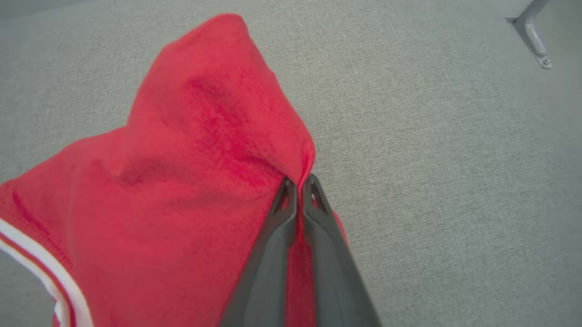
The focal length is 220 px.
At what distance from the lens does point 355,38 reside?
9.57 inches

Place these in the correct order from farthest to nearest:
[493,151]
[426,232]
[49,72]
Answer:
[49,72] > [493,151] > [426,232]

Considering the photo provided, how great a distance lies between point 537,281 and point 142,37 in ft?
1.425

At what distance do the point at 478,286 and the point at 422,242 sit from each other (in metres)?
0.053

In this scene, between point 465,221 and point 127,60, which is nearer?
point 465,221

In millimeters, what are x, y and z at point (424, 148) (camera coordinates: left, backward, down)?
(-118, -197, -12)

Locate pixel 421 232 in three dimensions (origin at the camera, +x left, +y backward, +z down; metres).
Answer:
(-0.102, -0.175, 0.055)

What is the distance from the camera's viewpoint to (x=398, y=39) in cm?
24.4

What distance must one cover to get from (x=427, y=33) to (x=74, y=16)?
432 millimetres

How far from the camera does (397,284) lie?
0.165 meters

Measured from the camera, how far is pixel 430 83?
0.731 ft

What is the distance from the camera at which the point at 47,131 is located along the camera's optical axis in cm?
19.7

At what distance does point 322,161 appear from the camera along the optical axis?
0.621 feet

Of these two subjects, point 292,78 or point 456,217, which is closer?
point 456,217

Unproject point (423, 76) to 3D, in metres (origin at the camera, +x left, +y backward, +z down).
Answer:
(-0.134, -0.225, -0.087)

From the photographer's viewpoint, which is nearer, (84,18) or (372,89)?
(372,89)

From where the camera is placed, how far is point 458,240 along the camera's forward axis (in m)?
0.174

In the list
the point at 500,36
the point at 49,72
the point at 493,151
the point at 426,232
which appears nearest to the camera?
the point at 426,232

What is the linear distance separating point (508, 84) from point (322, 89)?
0.198 meters

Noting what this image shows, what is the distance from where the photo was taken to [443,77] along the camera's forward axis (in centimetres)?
22.7

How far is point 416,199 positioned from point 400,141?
0.052 m

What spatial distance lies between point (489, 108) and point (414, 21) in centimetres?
13.1

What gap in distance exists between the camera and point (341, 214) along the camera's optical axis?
6.96 inches
